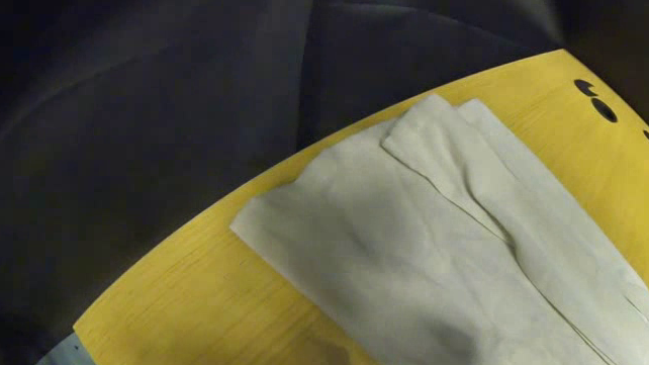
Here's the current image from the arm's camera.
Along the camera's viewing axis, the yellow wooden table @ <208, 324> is 6 inches out.
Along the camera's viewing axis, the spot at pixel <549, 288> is 7 inches out.
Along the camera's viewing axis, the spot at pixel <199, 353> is 6 inches out.
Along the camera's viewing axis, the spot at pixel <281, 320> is 6 inches out.
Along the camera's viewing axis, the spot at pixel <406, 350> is 6 inches out.
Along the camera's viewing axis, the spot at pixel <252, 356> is 6 inches out.
